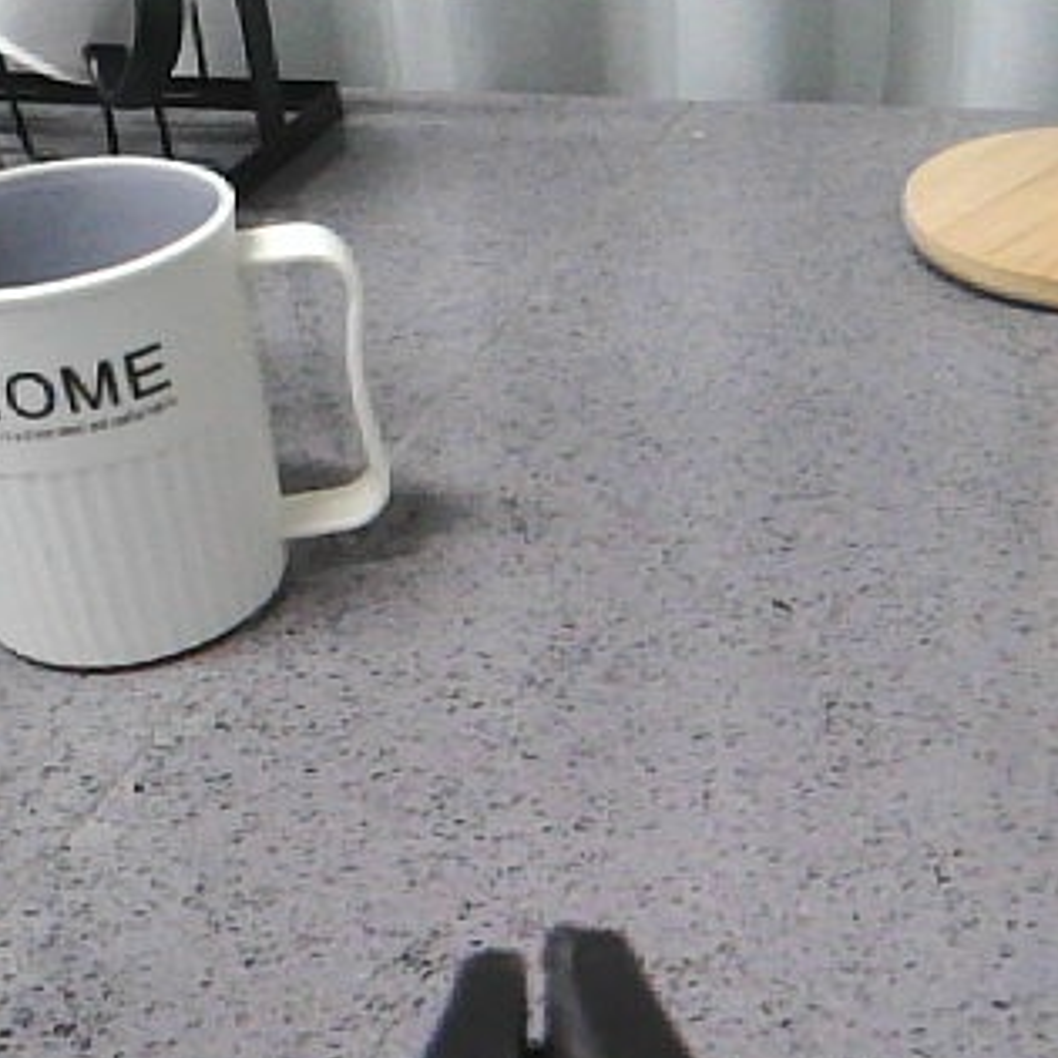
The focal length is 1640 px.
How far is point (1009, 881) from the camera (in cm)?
29.7
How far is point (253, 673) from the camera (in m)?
0.37
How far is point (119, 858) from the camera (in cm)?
32.1
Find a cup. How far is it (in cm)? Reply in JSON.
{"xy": [62, 307], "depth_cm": 31.9}
